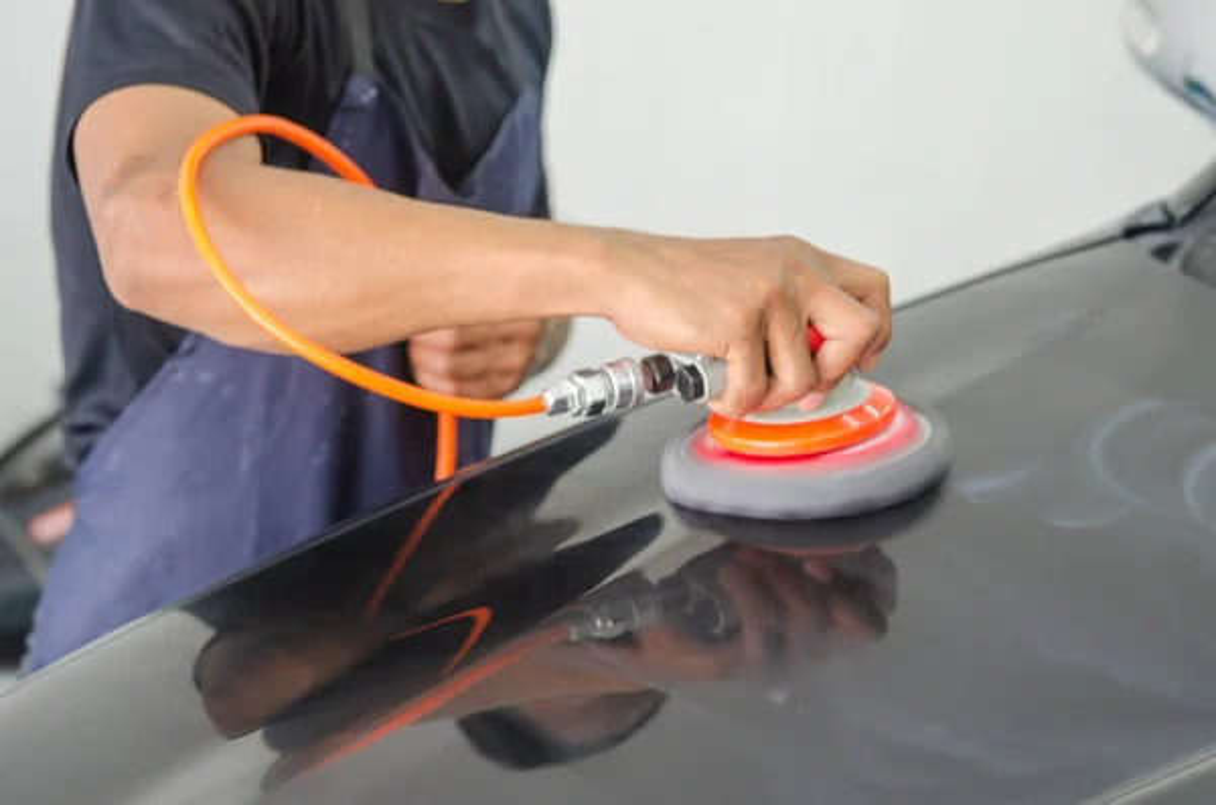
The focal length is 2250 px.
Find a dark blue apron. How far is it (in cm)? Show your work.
Pixel: (264, 424)
Edge pixels: (33, 668), (538, 90)
Span in the image = √((538 - 33)² + (668 - 90)²) = 768 px
Actual span ≈ 48.1 cm
Distance = focal length × actual span / span in the image = 2250 × 48.1 / 768 = 140.9 cm
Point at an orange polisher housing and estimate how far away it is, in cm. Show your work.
Pixel: (807, 430)
Edge pixels: (714, 441), (894, 416)
Span in the image = √((894 - 714)² + (441 - 416)²) = 182 px
Actual span ≈ 9.2 cm
Distance = focal length × actual span / span in the image = 2250 × 9.2 / 182 = 113.7 cm
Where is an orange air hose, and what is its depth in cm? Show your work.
Pixel: (292, 335)
Edge pixels: (199, 136), (454, 469)
Span in the image = √((454 - 199)² + (469 - 136)²) = 419 px
Actual span ≈ 21.6 cm
Distance = focal length × actual span / span in the image = 2250 × 21.6 / 419 = 116.0 cm
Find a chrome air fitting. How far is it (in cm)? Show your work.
Pixel: (613, 386)
Edge pixels: (546, 404), (675, 370)
Span in the image = √((675 - 546)² + (404 - 370)²) = 133 px
Actual span ≈ 6.8 cm
Distance = focal length × actual span / span in the image = 2250 × 6.8 / 133 = 115.0 cm
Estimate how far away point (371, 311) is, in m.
1.167
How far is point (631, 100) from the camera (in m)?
1.821
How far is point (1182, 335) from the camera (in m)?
1.217
